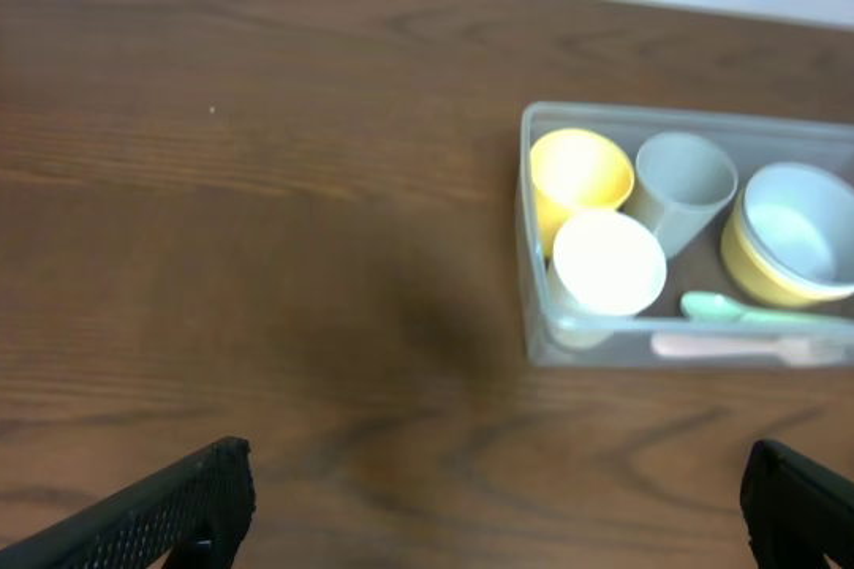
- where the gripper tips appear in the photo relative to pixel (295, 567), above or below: above
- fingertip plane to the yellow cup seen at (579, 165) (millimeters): 332
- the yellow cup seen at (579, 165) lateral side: right
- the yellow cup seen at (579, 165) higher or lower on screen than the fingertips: higher
